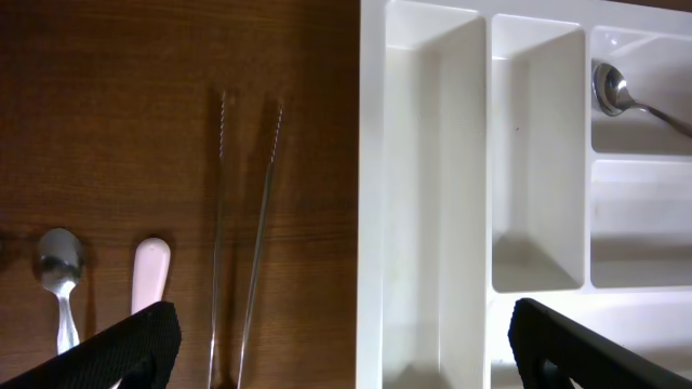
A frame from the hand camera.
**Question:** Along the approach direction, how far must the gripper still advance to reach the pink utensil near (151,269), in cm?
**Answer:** 12.2 cm

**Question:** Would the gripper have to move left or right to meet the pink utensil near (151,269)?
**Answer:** left

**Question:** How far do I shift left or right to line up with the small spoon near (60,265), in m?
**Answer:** 0.189 m to the left

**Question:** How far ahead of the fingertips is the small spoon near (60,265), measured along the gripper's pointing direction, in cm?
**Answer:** 11.5 cm

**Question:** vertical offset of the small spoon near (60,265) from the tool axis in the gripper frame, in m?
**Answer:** 0.070 m down

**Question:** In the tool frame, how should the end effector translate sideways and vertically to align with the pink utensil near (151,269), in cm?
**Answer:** 13.4 cm to the left / 7.9 cm down

